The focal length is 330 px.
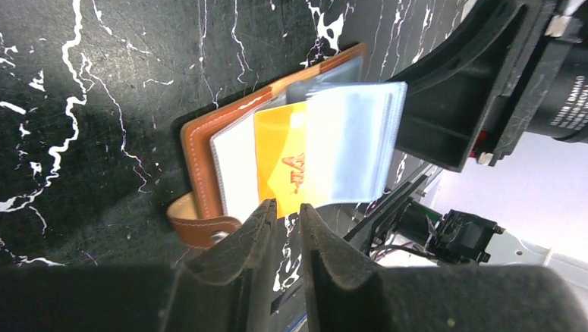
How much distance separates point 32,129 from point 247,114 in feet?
0.307

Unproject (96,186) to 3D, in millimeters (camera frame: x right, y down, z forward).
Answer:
(-79, 8, 130)

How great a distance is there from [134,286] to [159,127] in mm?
120

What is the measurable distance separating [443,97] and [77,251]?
0.209 m

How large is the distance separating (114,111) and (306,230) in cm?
8.5

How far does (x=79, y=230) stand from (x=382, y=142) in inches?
6.71

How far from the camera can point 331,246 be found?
0.297 feet

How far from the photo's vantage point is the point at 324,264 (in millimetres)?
76

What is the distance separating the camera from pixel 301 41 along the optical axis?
0.189 metres

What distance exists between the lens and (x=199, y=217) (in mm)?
177

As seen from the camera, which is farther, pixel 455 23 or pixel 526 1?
pixel 455 23

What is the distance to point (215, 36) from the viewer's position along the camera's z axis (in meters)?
0.144

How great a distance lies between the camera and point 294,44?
18.5cm

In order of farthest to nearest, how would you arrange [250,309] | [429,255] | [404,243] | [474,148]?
[404,243] > [429,255] > [474,148] > [250,309]

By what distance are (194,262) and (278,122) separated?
0.121 metres

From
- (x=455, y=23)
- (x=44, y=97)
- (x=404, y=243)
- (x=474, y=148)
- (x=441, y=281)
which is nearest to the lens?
(x=441, y=281)

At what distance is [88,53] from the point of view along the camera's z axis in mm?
108

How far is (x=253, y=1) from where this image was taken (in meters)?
0.152

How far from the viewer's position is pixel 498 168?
27.36 inches

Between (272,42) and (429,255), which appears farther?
(429,255)

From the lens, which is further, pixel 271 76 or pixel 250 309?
pixel 271 76

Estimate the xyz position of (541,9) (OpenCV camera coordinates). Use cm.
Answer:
(12.0, -7.6, 15.9)

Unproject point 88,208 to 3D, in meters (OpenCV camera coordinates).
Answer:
(-0.083, 0.017, 0.131)
